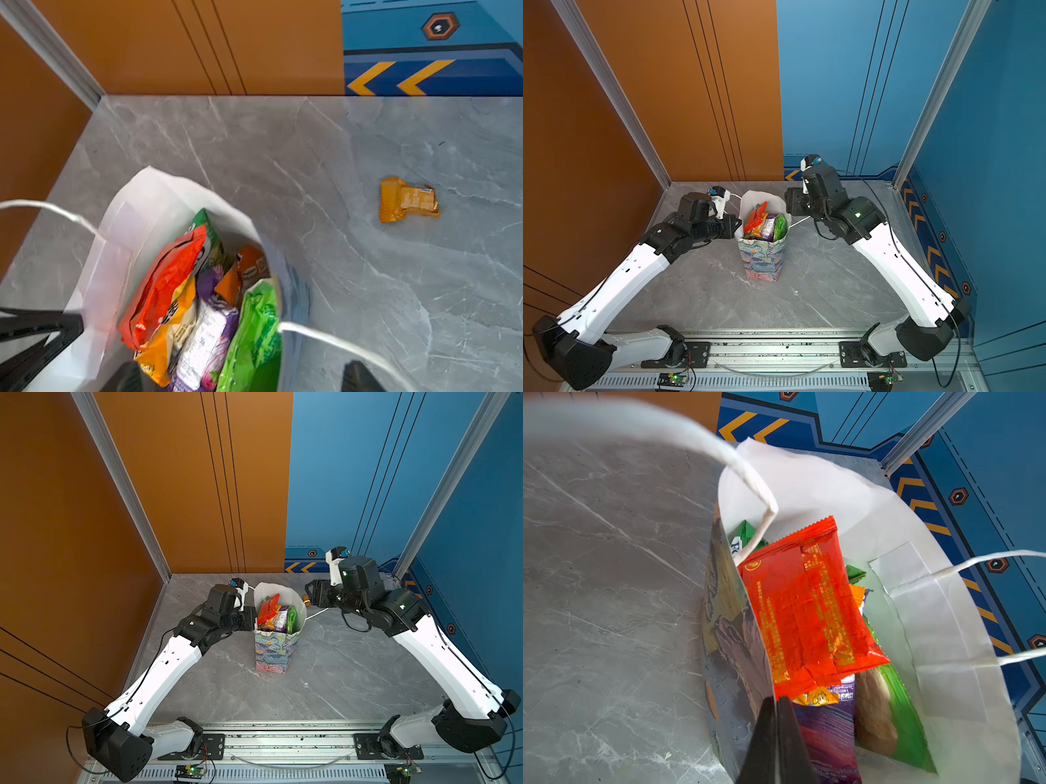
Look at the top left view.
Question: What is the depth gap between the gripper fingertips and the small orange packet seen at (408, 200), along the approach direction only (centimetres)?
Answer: 34.5

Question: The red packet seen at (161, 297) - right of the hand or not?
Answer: no

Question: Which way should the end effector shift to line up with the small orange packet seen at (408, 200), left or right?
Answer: right

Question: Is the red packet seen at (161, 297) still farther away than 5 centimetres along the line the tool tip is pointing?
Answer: yes

